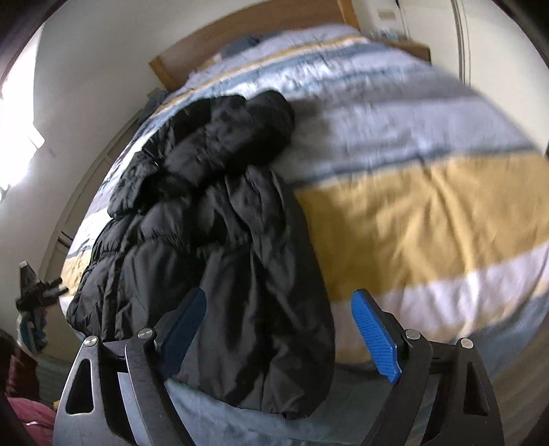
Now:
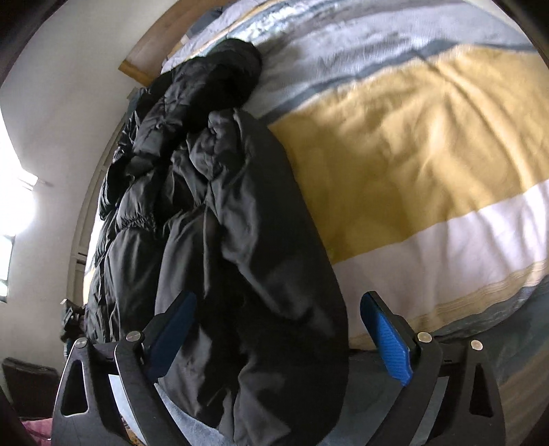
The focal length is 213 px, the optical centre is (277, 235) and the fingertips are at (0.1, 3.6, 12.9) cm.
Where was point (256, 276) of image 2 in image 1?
[290, 305]
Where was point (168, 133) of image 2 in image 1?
[210, 170]
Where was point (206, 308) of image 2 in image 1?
[252, 321]
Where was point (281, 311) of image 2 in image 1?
[300, 327]
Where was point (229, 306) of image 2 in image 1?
[264, 322]
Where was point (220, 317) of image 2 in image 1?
[260, 326]
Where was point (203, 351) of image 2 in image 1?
[248, 346]
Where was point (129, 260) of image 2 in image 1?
[164, 271]
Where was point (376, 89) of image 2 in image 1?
[380, 186]
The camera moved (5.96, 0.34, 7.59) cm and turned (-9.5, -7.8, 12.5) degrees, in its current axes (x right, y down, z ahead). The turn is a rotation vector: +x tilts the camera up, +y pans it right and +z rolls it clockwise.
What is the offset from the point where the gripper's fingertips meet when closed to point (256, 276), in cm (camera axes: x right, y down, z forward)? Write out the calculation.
Match in image 1: (290, 305)
Lens distortion: small
Corrected for the turn = (290, 305) rotated by (9.5, 7.8, -12.5) degrees = (329, 261)
Parallax in x = 329 - 256 = 73 px
Pixels from centre = 329 - 277 = 52 px
Depth = (focal length * move right - pixels from centre * move ahead) / parallax = (213 * 5.96 - 52 * 7.59) / 73 = (1269.48 - 394.68) / 73 = 874.8 / 73 = 12.0 cm
Right of the camera = (x - centre x) * depth / focal length = (256 - 277) * 12.0 / 213 = -1.2 cm
Down from the camera = (y - centre y) * depth / focal length = (276 - 235) * 12.0 / 213 = 2.3 cm
From the fingertips = (right, down, depth) - fingertips = (-1.2, 2.3, 12.0) - (0.1, 3.6, 12.9) = (-1.3, -1.3, -0.9) cm
Between the fingers? maybe
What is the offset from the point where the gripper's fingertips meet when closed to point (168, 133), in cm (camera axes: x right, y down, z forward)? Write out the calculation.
Match in image 1: (210, 170)
Lens distortion: too large to triangulate
Estimated depth ≈ 24.3 cm
Right of the camera ≈ -15.1 cm
Down from the camera ≈ -14.2 cm
From the fingertips = (right, down, depth) - fingertips = (-15.1, -14.2, 24.3) - (0.1, 3.6, 12.9) = (-15.2, -17.8, 11.4) cm
Between the fingers? no
